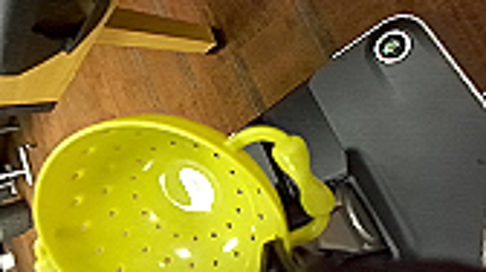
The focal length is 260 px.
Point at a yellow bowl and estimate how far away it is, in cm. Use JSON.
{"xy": [151, 204], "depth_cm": 16.7}
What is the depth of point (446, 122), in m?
0.43
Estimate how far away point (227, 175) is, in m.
0.15
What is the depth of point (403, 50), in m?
0.45
